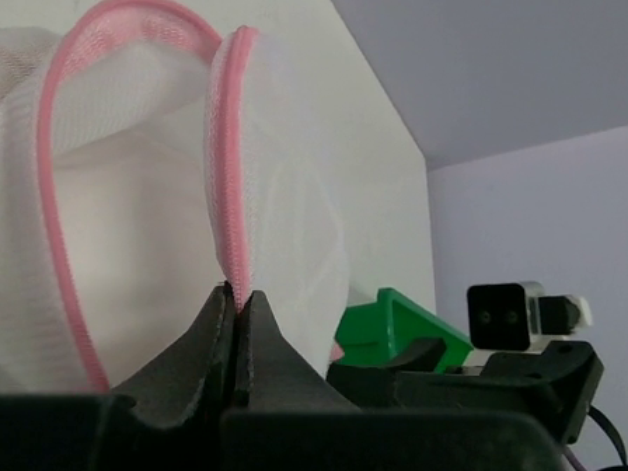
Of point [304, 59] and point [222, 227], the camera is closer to point [222, 227].
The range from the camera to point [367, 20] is 28.1 inches.
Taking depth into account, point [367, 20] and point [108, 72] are 23.1 inches apart.
